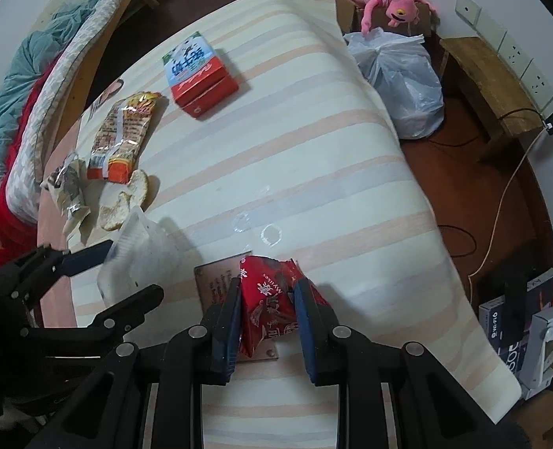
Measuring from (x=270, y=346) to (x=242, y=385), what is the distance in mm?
40

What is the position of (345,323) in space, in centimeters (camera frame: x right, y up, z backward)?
(4.0, -5.8, -13.1)

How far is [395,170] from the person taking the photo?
137 millimetres

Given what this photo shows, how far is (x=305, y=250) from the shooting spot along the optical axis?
5.74 inches

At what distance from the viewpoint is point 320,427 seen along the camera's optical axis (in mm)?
120

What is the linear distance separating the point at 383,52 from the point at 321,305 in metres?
0.628

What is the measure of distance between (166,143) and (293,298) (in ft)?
0.578

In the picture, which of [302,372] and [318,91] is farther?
[318,91]

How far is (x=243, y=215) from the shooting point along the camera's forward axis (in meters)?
0.162

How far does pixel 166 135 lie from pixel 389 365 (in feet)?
0.769

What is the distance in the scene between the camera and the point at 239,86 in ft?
0.602

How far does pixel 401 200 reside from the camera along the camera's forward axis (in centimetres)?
13.2

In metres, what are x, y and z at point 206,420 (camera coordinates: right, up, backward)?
(-0.055, -0.159, -0.145)

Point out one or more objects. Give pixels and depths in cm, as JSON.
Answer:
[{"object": "brown card", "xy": [216, 283], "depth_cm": 16.1}, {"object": "orange snack bag", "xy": [125, 133], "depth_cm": 20.5}, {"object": "crumpled foil wrapper", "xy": [68, 188], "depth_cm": 19.5}, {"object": "crumpled red snack wrapper", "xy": [267, 303], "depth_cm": 10.7}, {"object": "white plastic bag", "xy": [405, 82], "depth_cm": 47.5}, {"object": "striped tablecloth", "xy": [310, 153], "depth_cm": 15.4}]

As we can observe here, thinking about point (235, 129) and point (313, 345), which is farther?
point (235, 129)

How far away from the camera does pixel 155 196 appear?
192 mm

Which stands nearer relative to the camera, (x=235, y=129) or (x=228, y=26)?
(x=235, y=129)

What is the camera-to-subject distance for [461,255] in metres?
0.460
